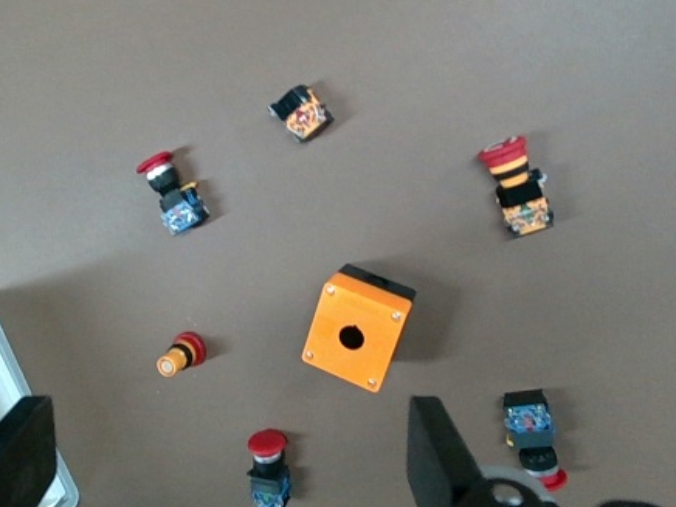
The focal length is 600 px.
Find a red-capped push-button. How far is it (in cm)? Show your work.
Location: (269, 469)
Edge pixels: (248, 472), (289, 472)
Size in pixels = 289 - 248 = 41 px
Real size ≈ 4.1 cm
Depth = focal length · real size / size in pixels = 600 · 4.1 / 41 = 60.0 cm
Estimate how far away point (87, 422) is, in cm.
71.2
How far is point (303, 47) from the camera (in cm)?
53.6
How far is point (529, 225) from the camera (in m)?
0.471
